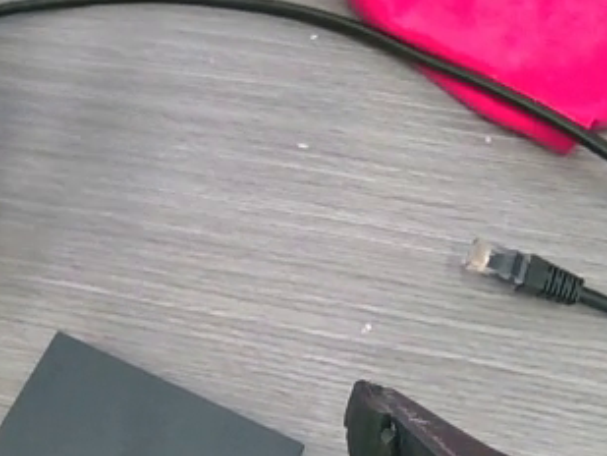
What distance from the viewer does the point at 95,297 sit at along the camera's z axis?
307mm

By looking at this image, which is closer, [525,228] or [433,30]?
[525,228]

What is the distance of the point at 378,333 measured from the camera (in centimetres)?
30.6

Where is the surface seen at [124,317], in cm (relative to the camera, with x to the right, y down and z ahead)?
(-7.2, 3.6, 30.3)

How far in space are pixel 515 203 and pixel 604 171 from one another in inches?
1.61

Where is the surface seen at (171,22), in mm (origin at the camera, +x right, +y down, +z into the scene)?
(-66, -101, 388)

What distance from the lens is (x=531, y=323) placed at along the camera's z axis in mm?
311

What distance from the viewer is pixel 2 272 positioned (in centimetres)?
31.1

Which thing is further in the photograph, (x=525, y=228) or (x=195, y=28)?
(x=195, y=28)

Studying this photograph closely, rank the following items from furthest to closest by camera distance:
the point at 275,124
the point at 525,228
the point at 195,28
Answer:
the point at 195,28 > the point at 275,124 > the point at 525,228

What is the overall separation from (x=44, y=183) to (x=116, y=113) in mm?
49

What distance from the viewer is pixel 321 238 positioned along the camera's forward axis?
32.6 centimetres

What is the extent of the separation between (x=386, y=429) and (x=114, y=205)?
227mm

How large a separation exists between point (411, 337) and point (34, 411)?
14.6 centimetres

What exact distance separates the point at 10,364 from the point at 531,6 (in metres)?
0.274

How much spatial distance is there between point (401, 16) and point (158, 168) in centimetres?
12.9

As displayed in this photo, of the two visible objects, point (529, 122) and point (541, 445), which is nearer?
point (541, 445)

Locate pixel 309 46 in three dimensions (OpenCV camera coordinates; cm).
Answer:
(0.1, -8.5, 38.2)

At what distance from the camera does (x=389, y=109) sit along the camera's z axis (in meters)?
0.363

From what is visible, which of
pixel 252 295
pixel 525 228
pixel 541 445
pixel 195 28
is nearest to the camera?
pixel 541 445

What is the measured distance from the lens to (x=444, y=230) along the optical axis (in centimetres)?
33.1

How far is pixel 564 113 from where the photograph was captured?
347 millimetres

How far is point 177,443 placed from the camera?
0.834 feet
